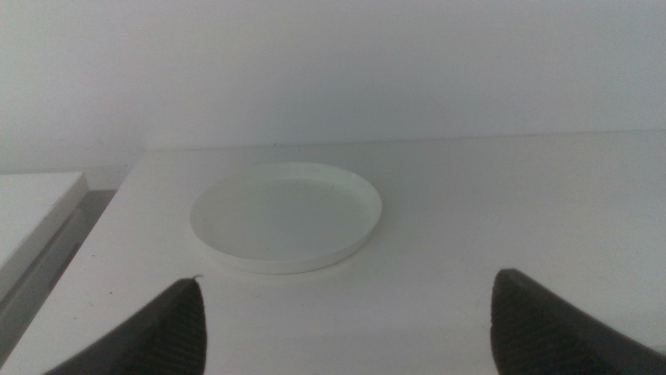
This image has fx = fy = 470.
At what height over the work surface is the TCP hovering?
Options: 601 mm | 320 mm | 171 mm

171 mm

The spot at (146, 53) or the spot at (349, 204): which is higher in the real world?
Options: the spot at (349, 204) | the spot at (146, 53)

the spot at (146, 53)

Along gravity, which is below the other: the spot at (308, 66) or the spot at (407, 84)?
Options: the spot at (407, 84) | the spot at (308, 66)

the spot at (407, 84)

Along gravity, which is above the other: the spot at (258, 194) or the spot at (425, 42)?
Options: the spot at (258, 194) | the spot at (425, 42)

the spot at (425, 42)

